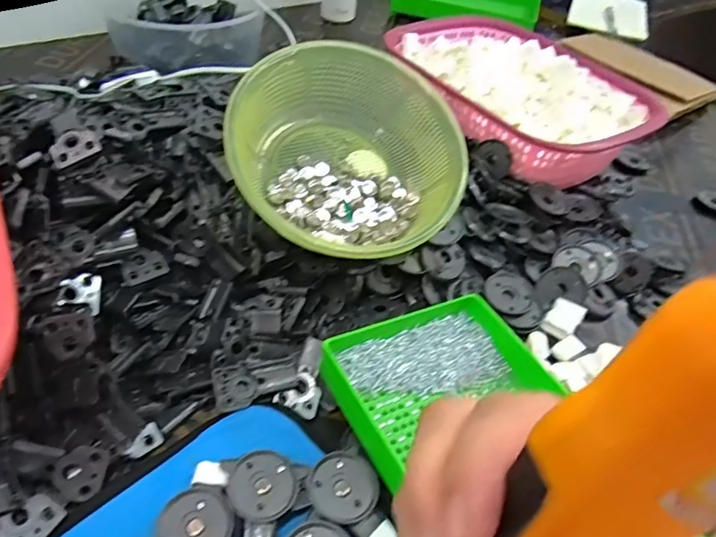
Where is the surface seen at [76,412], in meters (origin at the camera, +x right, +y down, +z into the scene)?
(-0.194, 0.099, 0.353)

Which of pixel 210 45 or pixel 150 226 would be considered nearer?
pixel 150 226

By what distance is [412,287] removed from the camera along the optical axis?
48.1cm

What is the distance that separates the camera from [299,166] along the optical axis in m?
0.464

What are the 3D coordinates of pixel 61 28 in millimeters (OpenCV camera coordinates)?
(-425, -344, 733)

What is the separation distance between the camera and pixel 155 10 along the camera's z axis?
0.711m

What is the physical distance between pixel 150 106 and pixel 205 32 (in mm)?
304

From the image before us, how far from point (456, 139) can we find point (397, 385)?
208 mm

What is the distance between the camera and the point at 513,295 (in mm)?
486

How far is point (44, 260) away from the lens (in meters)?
0.360

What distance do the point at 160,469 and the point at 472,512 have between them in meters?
0.278

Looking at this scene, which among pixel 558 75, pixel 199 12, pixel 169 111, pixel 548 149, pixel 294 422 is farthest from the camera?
pixel 199 12

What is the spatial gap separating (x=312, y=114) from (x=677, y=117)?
1.818 feet

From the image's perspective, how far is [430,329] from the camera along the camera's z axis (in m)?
0.431

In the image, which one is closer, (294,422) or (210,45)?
(294,422)

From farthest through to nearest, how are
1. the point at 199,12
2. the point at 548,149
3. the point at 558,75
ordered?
1. the point at 199,12
2. the point at 558,75
3. the point at 548,149

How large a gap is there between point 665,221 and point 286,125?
1.434ft

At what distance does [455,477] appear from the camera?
141 mm

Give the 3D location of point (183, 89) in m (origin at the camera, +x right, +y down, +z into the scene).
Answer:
(-0.158, -0.162, 0.471)

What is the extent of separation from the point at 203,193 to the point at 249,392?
16.2 centimetres

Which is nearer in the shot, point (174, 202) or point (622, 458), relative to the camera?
point (622, 458)

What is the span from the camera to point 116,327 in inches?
15.82

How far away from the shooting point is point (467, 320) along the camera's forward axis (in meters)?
0.445
